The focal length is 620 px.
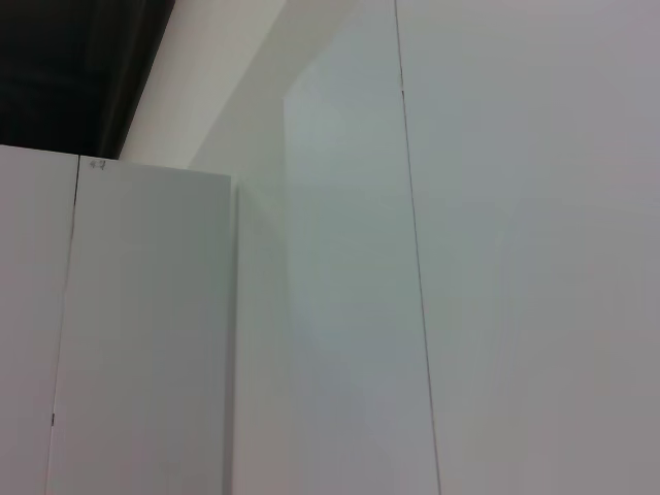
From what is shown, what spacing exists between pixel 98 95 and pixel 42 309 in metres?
2.663

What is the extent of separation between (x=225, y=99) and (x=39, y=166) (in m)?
0.520

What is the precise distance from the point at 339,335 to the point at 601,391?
18.52 inches

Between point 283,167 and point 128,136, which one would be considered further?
point 128,136

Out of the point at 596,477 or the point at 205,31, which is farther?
the point at 205,31

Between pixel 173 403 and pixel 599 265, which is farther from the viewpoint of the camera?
pixel 173 403

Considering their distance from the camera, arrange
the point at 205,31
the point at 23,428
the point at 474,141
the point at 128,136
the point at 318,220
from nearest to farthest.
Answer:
the point at 474,141 → the point at 318,220 → the point at 23,428 → the point at 205,31 → the point at 128,136

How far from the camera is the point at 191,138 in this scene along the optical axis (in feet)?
6.739

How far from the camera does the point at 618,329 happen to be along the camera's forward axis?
54.0cm

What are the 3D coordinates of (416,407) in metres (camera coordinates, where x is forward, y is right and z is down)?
(0.778, 0.098, 0.197)

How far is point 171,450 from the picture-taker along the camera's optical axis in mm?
1404

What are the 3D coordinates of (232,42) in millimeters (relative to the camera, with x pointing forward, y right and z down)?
(1722, -286, -568)

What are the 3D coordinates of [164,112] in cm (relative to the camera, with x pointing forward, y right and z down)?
(247.0, -67.9, -53.9)

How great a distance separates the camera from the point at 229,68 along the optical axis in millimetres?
1722

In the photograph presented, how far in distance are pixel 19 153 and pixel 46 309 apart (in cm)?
37.6

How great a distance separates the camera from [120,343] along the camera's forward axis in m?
1.425

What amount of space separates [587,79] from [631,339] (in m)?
0.244

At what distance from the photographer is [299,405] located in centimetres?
106.3

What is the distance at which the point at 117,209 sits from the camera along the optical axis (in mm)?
1504

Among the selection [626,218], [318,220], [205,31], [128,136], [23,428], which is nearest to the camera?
[626,218]

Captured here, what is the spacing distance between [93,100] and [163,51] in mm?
1351

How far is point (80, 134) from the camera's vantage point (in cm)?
397.1

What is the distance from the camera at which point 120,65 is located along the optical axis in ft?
9.771
